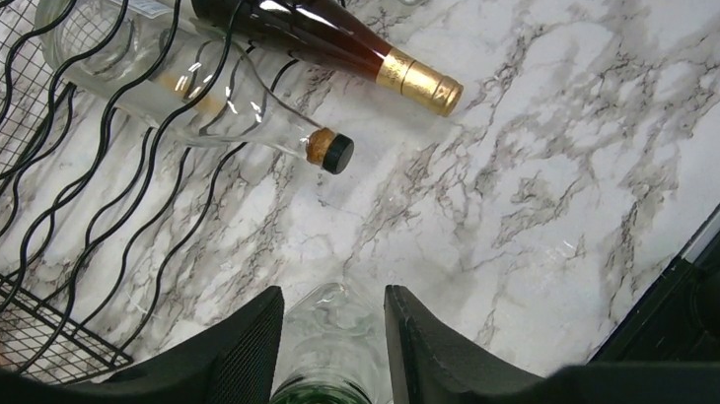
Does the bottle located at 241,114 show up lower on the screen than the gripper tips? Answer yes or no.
no
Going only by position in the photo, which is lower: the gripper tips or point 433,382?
point 433,382
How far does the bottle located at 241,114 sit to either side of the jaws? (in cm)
7.7 cm to the left
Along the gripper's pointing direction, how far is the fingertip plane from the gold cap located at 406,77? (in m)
0.218 m
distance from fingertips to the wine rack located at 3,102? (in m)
0.440 m
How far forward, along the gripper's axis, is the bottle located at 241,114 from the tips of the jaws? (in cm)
19.9 cm
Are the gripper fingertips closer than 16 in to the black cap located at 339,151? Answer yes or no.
yes
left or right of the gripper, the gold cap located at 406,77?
right
